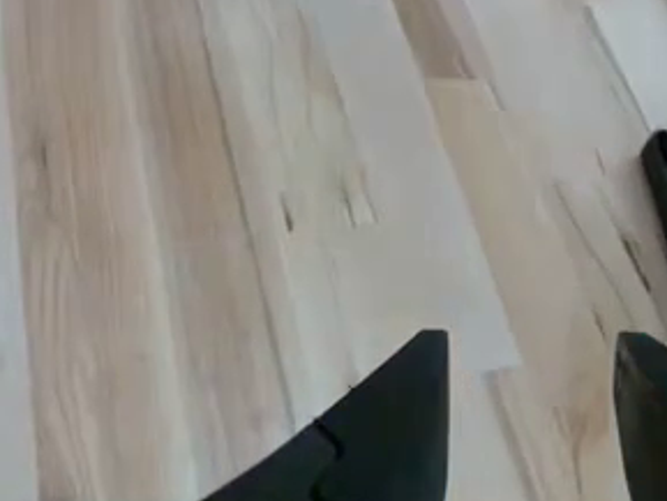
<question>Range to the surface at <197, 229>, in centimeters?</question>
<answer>29.3 cm</answer>
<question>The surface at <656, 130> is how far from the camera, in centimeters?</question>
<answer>39.2 cm</answer>
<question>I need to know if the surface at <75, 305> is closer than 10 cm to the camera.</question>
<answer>nope</answer>
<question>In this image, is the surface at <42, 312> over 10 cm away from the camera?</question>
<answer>yep</answer>
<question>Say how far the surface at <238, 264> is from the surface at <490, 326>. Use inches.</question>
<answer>4.1 in</answer>
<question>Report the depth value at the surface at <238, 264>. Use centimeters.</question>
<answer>29.0 cm</answer>
